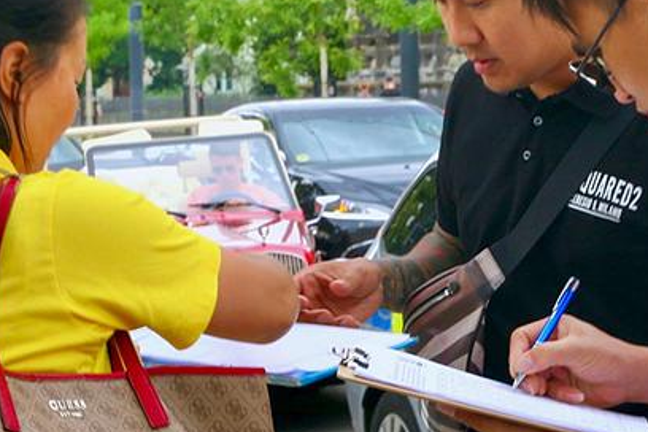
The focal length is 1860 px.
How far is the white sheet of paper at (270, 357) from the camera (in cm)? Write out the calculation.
Endpoints: (138, 354), (411, 343)
Physical span ≈ 38.4 cm
Apparent span = √((411 - 138)² + (354 - 343)²) = 273 px
Distance from the camera = focal length × physical span / apparent span = 1860 × 38.4 / 273 = 261.6 cm
